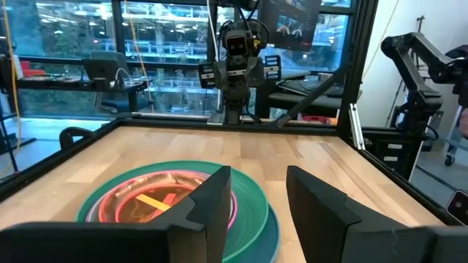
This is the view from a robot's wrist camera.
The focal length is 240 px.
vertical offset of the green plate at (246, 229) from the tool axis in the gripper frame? down 0.17 m
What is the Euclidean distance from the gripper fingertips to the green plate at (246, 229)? approx. 0.23 m
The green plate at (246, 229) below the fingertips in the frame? yes
